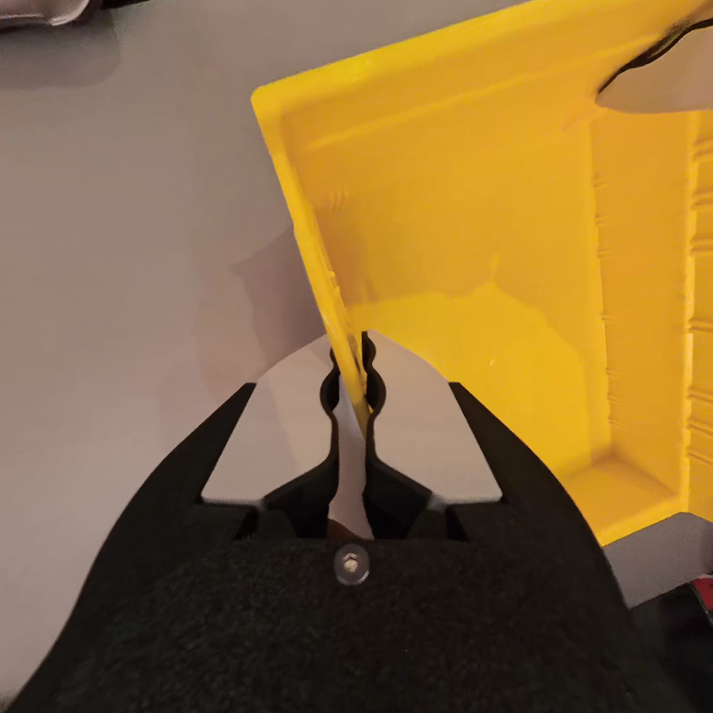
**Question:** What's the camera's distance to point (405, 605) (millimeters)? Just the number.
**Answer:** 45

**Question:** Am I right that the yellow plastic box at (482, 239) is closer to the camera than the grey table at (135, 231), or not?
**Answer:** No.

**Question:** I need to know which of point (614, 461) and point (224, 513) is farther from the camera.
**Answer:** point (614, 461)

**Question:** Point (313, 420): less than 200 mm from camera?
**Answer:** Yes.

